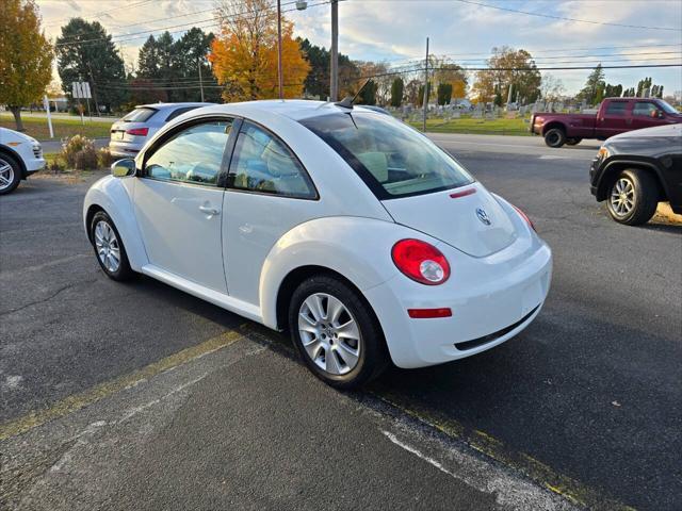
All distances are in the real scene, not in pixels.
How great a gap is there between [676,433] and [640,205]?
4.89 metres

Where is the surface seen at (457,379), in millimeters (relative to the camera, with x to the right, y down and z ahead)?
(728, 774, 3018)

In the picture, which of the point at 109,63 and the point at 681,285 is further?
the point at 109,63

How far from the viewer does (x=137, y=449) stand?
2393 mm

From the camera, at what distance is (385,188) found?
109 inches

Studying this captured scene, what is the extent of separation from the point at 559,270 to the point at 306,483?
12.5 ft

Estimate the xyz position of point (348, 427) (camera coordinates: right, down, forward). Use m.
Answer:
(0.04, 0.91, 2.55)

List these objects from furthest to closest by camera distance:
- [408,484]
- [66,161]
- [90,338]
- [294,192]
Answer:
[66,161] > [90,338] > [294,192] > [408,484]

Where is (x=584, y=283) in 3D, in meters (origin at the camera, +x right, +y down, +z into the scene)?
(2.34, 0.27, 4.64)

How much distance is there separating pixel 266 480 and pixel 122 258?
290cm

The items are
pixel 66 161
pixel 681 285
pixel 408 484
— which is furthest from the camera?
pixel 66 161

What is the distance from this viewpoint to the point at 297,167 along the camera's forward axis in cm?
291

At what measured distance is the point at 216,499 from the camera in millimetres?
2084

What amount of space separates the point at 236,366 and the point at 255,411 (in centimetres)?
52

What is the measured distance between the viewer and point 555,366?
3.14 metres

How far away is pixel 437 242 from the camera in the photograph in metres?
2.57

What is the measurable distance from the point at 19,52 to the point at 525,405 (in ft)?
89.8

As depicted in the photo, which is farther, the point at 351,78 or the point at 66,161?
the point at 351,78

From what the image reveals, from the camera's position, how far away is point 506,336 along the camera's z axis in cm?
271

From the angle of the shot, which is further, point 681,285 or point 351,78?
point 351,78

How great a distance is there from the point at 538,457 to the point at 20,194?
33.6 ft

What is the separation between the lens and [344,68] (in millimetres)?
70188

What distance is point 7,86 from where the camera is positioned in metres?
22.7
